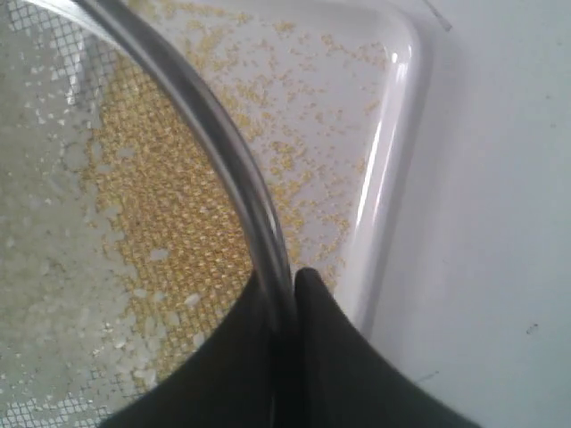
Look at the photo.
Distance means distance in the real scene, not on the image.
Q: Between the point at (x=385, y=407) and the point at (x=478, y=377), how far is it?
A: 21.1 cm
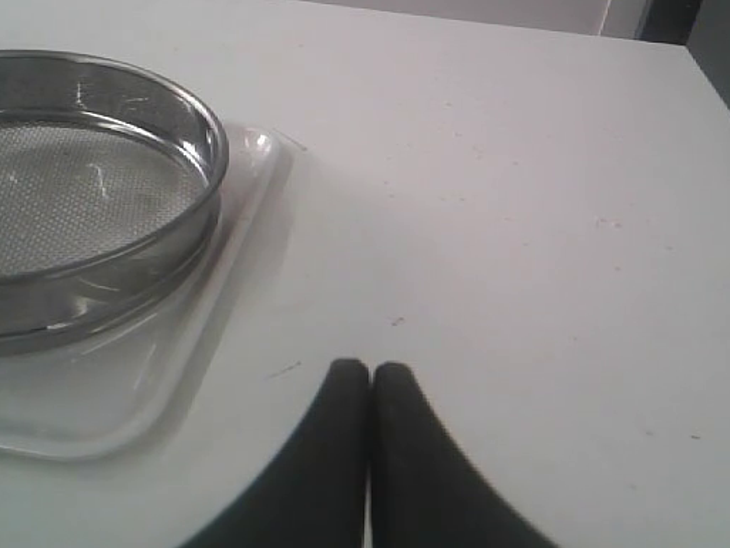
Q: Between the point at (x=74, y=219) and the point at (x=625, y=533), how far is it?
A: 30.9 cm
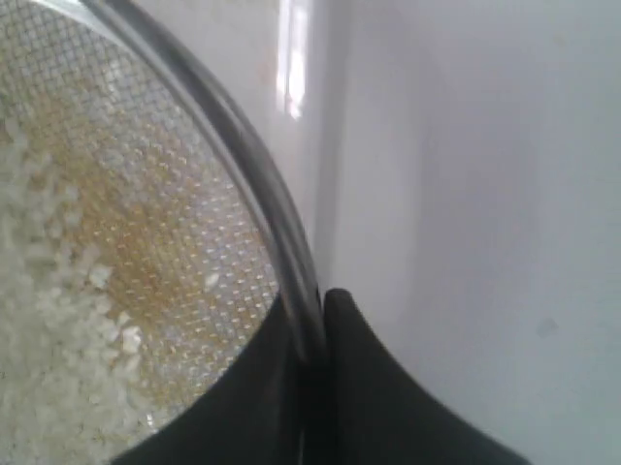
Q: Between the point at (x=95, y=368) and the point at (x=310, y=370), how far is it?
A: 8.2 cm
